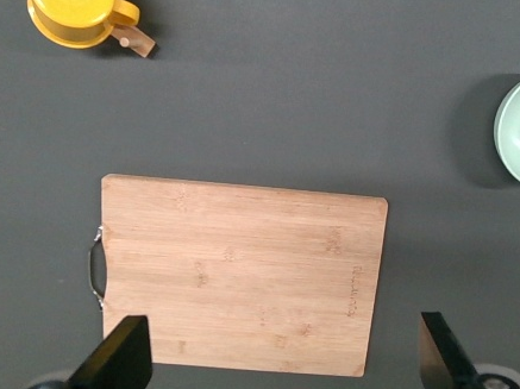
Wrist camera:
Query: lateral delta fingertips to the bamboo cutting board near x=252, y=277
Report lengths in cm.
Result: left 6.6 cm
Query: How far is the bamboo cutting board near x=252, y=277 beyond where the jaws currently end, along the gripper axis? Report lengths in cm.
Result: 38.6 cm
